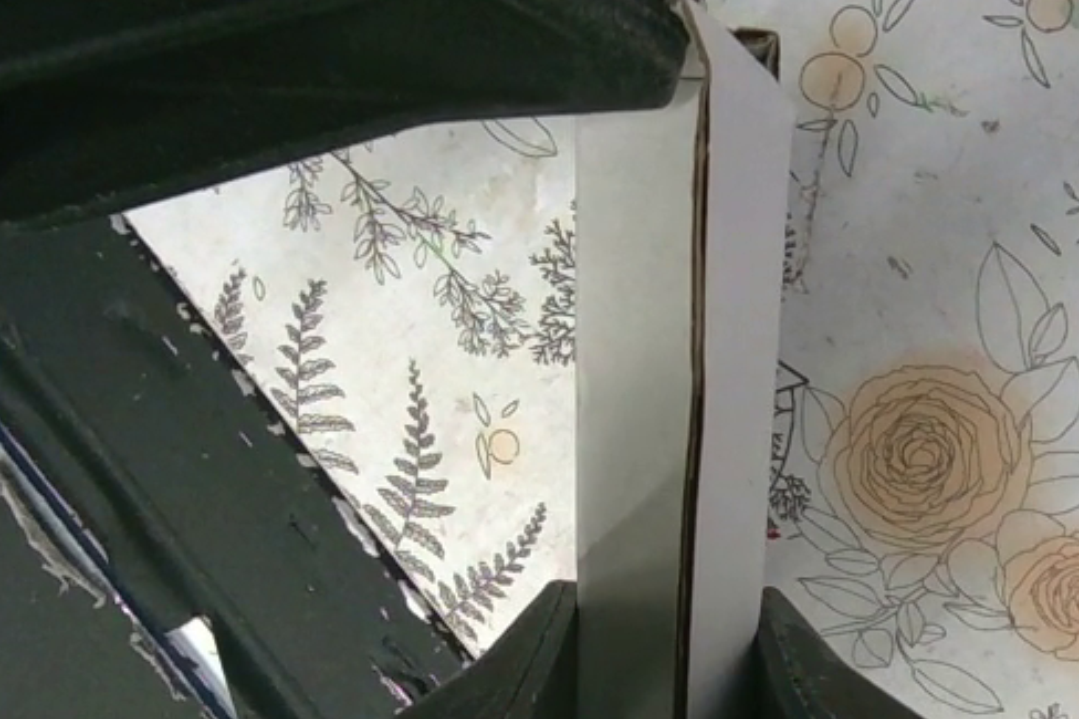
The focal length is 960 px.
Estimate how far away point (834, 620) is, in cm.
20.6
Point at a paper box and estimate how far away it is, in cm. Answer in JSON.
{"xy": [684, 169], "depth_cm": 11.0}
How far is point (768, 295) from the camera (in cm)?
12.7
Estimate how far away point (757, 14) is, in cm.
19.0
